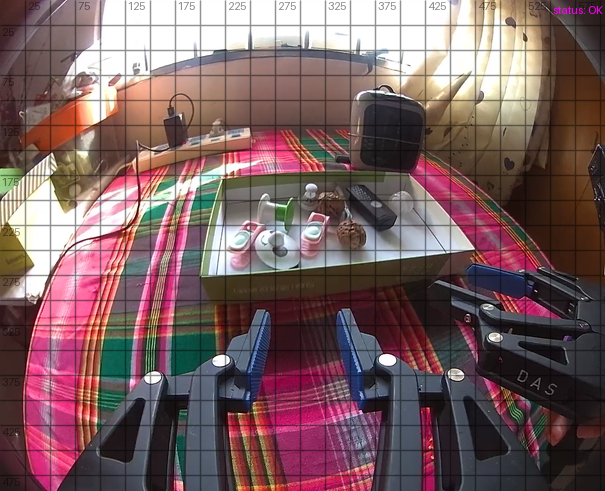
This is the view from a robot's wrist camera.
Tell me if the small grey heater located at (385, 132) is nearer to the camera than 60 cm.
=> Yes.
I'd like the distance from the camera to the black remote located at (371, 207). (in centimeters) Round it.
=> 24
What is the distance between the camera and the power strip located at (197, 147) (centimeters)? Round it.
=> 38
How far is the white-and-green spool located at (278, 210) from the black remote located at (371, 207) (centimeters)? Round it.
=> 10
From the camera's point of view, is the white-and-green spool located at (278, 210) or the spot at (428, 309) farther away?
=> white-and-green spool located at (278, 210)
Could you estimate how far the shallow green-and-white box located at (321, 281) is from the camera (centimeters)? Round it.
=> 17
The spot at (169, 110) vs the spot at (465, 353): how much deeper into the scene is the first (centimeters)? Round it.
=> 19
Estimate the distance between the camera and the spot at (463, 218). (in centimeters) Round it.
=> 28
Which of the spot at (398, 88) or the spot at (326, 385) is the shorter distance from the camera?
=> spot at (326, 385)
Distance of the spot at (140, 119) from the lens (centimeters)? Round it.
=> 42
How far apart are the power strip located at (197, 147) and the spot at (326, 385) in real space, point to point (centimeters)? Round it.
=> 44
